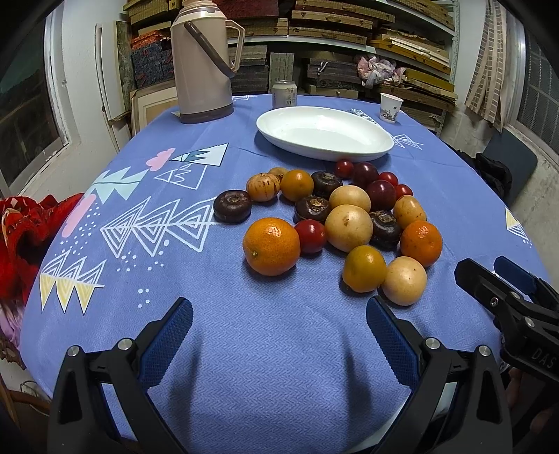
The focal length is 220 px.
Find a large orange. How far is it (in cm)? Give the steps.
Position in the image: (270, 241)
Opposite edges: (242, 247), (300, 247)
Size in pixels = 300 - 242 = 58 px
Actual size: about 4.5 cm
Distance = focal length * actual size / size in pixels = 220 * 4.5 / 58 = 17.1 cm
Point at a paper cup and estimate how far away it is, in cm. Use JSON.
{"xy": [391, 104], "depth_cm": 47.7}
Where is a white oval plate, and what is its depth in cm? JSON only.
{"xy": [319, 133], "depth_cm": 39.5}
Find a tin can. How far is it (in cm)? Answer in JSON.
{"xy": [284, 90], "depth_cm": 44.6}
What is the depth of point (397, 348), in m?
0.07
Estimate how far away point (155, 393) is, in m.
0.11
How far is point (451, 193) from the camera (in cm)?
28.3
